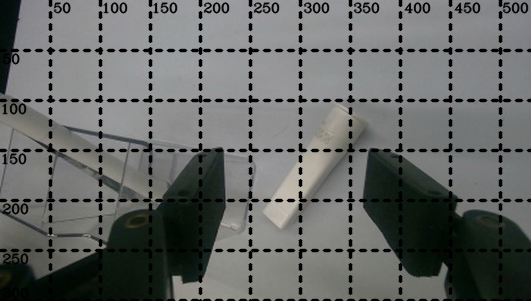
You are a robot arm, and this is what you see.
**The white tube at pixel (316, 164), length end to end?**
8.7 cm

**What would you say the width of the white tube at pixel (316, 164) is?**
2.1 cm

